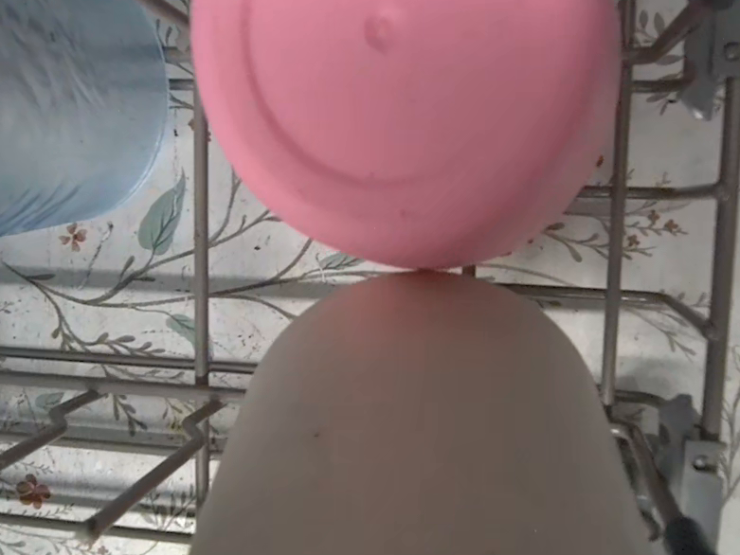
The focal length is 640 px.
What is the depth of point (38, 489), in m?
0.264
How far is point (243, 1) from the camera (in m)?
0.089
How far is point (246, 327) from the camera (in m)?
0.246
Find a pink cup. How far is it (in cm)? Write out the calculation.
Position in the image: (401, 19)
Edges: (192, 31), (615, 31)
Size in pixels = 615 − 192 = 423 px
Actual size ≈ 6.0 cm
Distance = focal length × actual size ÷ size in pixels = 640 × 6.0 ÷ 423 = 9.1 cm
